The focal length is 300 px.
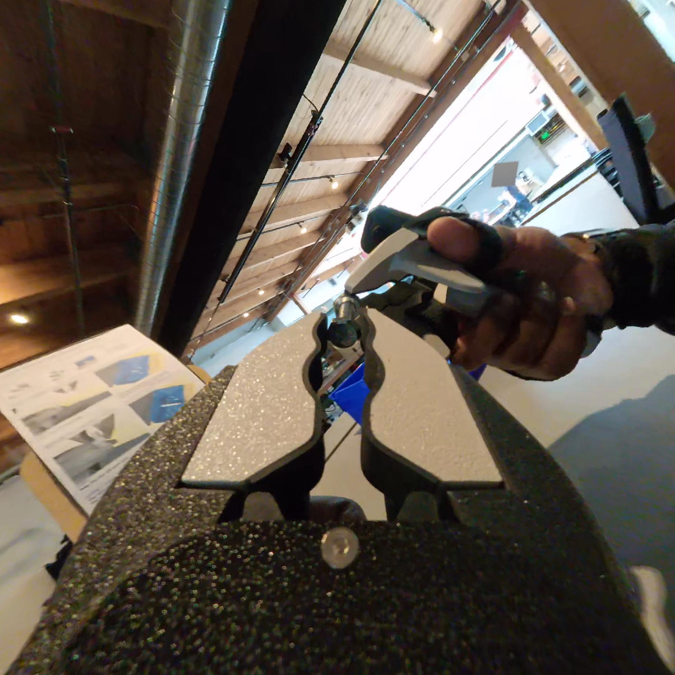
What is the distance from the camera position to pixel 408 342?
107 millimetres

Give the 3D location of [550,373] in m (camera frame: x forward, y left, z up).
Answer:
(0.179, -0.127, -0.022)

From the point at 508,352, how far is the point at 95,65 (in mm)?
3225

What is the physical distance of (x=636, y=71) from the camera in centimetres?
108.6

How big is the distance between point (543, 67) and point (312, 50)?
15.013 ft

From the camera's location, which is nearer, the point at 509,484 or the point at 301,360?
the point at 509,484

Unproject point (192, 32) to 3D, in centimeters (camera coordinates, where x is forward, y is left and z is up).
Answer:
(161.5, 75.0, 158.3)

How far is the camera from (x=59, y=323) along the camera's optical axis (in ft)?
13.156

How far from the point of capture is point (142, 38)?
2.182 m

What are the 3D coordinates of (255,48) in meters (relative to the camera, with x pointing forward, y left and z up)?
(2.041, 0.537, 1.901)

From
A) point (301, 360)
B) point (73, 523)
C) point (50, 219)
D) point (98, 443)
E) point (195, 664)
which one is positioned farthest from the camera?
point (50, 219)

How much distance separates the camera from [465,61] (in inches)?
193.21

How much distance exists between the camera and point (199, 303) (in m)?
4.043

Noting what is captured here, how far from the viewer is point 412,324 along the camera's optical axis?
0.196 meters

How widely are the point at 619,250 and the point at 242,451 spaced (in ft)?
0.843

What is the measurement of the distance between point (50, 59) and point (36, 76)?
75.9cm

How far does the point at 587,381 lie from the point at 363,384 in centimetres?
33.0

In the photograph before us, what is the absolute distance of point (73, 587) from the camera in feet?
0.159

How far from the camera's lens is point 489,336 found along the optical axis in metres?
0.178

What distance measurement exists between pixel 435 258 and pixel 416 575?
154mm

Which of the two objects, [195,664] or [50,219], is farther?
[50,219]

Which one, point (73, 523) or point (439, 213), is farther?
point (73, 523)

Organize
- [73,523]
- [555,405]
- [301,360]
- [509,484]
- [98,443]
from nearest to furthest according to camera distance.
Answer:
[509,484] → [301,360] → [555,405] → [73,523] → [98,443]
